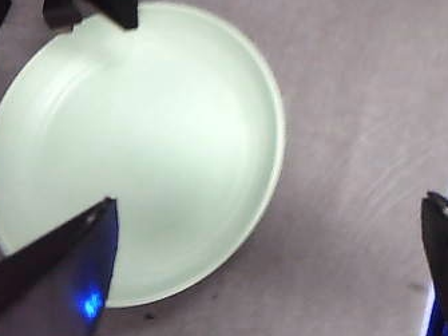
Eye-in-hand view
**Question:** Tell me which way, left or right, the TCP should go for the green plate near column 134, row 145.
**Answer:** left

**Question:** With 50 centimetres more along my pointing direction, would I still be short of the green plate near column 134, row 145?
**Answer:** no

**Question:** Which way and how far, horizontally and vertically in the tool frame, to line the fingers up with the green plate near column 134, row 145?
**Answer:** 9.2 centimetres to the left, 10.4 centimetres down

